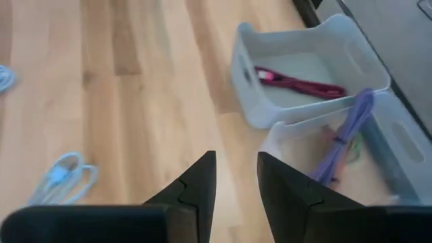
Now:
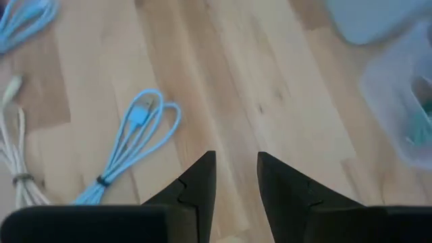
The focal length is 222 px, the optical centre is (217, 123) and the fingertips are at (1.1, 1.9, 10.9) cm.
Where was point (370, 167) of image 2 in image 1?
[252, 233]
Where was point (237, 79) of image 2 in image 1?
[152, 148]
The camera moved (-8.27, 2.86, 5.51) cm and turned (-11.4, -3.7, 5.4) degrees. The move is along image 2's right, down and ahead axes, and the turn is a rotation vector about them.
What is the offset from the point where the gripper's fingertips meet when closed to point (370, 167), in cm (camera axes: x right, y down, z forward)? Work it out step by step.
Same point in image 1: (252, 233)
Lens distortion: small
With the camera's turn undone = (252, 233) rotated by (11.4, 3.7, -5.4) degrees = (271, 179)
Parallax in x = 271 - 370 = -99 px
Pixels from centre = 271 - 217 = 54 px
Depth = (focal length * move right - pixels from centre * move ahead) / parallax = (222 * (-8.27) - 54 * 5.51) / (-99) = (-1835.94 - 297.54) / (-99) = -2133.48 / (-99) = 21.6 cm
Right of the camera = (x - centre x) * depth / focal length = (370 - 217) * 21.6 / 222 = 14.9 cm
Down from the camera = (y - centre y) * depth / focal length = (167 - 123) * 21.6 / 222 = 4.3 cm
From the fingertips = (right, down, depth) - fingertips = (14.9, 4.3, 21.6) - (1.1, 1.9, 10.9) = (13.8, 2.4, 10.7) cm
Would the fingertips close on that exact spot? no
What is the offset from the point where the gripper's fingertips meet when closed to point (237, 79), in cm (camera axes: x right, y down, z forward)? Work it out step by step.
Same point in image 1: (152, 148)
Lens distortion: small
With the camera's turn undone = (152, 148) rotated by (11.4, 3.7, -5.4) degrees = (168, 109)
Parallax in x = 168 - 237 = -69 px
Pixels from centre = 168 - 217 = -49 px
Depth = (focal length * move right - pixels from centre * move ahead) / parallax = (222 * (-8.27) - (-49) * 5.51) / (-69) = (-1835.94 - (-269.99)) / (-69) = -1565.95 / (-69) = 22.7 cm
Right of the camera = (x - centre x) * depth / focal length = (237 - 217) * 22.7 / 222 = 2.0 cm
Down from the camera = (y - centre y) * depth / focal length = (79 - 123) * 22.7 / 222 = -4.5 cm
From the fingertips = (right, down, depth) - fingertips = (2.0, -4.5, 22.7) - (1.1, 1.9, 10.9) = (0.9, -6.4, 11.8) cm
Would the fingertips close on that exact spot? no
